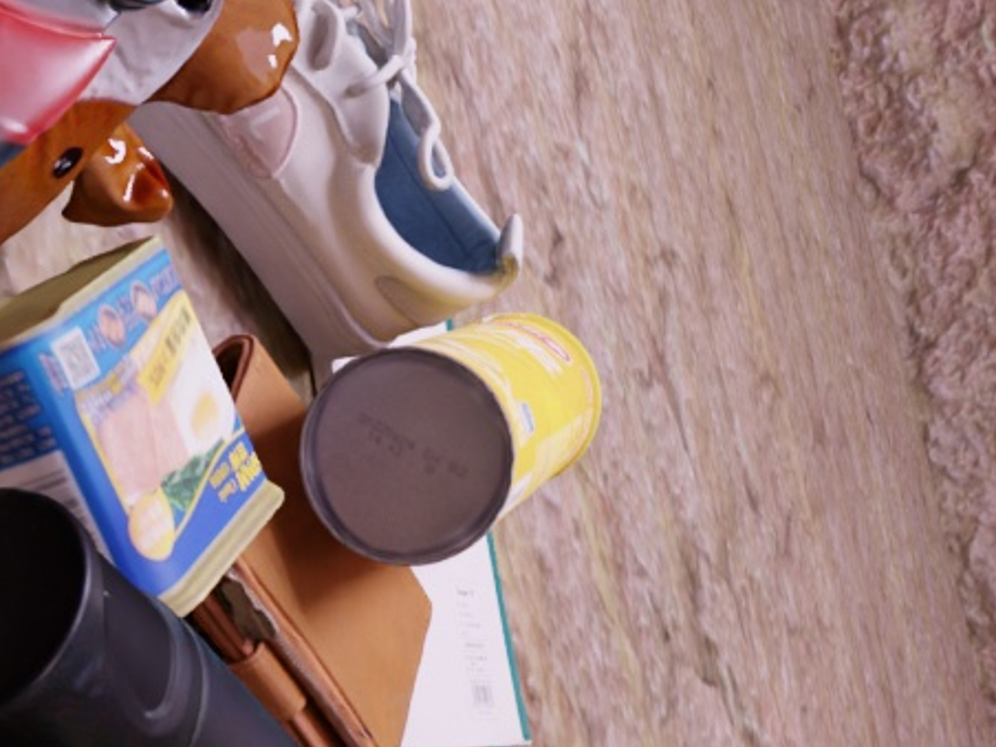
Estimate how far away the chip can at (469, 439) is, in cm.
72.1
